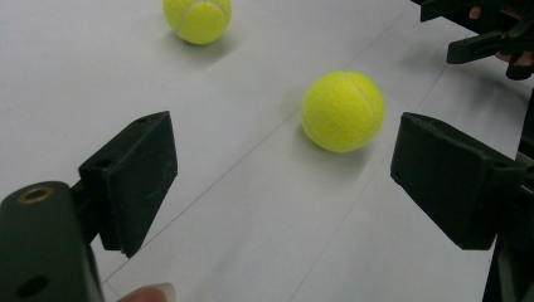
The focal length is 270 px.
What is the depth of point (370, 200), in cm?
22.5
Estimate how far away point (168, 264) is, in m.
0.17
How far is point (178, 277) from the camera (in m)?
0.17
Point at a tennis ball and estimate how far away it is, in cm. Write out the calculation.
Pixel: (341, 102)
Edges: (301, 111), (383, 111)
Size in pixels = 383 - 301 = 82 px
Physical size ~ 6.2 cm
Distance = focal length * physical size / size in pixels = 270 * 6.2 / 82 = 20.4 cm
